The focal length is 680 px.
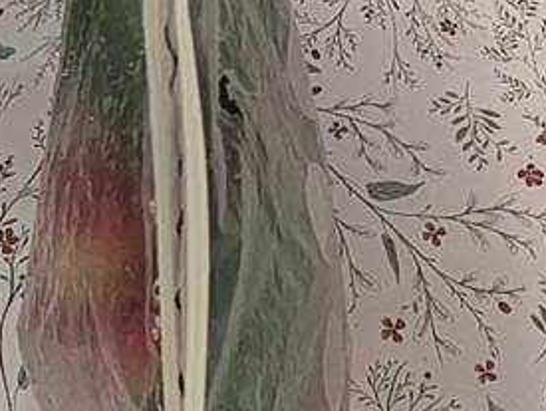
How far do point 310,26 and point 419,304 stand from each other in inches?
8.12

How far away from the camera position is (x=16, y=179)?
377 mm

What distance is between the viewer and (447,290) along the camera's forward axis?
14.08 inches

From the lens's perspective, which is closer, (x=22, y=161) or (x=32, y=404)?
(x=32, y=404)

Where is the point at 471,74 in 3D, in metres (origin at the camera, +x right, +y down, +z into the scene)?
(0.135, -0.085, 0.437)

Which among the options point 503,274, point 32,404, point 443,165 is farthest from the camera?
point 443,165

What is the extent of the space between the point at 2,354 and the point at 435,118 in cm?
28.9

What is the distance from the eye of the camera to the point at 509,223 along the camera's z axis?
0.381 m

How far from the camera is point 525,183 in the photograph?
1.296 ft

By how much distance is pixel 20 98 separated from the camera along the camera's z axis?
408 millimetres

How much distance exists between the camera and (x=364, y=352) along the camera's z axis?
0.339 metres

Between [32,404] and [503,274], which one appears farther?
[503,274]

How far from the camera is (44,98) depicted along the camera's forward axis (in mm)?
410

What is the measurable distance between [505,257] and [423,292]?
55 millimetres

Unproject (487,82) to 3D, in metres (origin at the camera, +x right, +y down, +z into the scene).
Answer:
(0.145, -0.079, 0.434)

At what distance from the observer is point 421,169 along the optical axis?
1.300 ft

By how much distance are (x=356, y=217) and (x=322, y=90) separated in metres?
0.091

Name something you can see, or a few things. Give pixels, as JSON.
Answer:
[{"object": "zip strip", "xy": [169, 147]}, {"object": "bag", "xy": [231, 147]}]
